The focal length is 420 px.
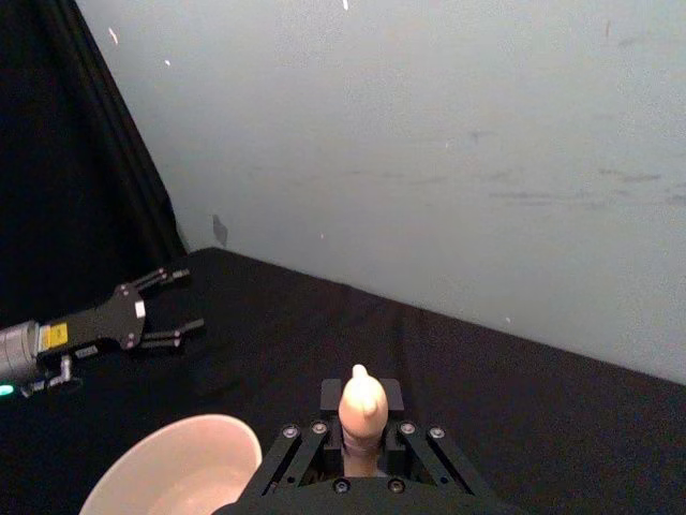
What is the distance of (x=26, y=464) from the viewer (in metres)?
0.45

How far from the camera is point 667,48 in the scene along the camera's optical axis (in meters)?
0.27

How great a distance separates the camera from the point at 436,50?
0.38 m

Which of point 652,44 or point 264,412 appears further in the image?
point 264,412

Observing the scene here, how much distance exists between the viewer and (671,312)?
1.124 ft

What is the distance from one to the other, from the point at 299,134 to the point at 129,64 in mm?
495

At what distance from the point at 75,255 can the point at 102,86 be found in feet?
1.22

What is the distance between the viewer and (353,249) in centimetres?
60.2

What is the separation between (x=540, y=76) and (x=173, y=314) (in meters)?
0.61

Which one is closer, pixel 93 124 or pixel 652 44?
pixel 652 44

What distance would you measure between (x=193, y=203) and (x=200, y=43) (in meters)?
0.37

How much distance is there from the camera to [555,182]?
0.36 m

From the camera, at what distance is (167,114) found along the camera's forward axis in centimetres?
81.1

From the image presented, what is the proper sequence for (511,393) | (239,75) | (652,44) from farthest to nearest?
(239,75)
(511,393)
(652,44)

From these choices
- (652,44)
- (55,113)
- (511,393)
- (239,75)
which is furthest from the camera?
(55,113)

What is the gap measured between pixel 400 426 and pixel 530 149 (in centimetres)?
30.6

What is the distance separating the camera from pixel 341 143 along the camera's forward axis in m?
0.52

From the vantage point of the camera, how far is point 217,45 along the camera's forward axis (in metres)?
0.60

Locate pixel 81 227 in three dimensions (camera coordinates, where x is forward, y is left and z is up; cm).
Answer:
(92.5, 57.1, 6.6)

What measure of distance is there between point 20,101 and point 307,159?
65.8 centimetres

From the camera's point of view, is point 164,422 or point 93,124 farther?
point 93,124

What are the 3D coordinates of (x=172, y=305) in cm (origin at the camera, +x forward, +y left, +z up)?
(72.6, 29.1, -8.2)

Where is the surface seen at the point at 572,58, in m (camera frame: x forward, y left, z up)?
(0.310, -0.172, 0.148)
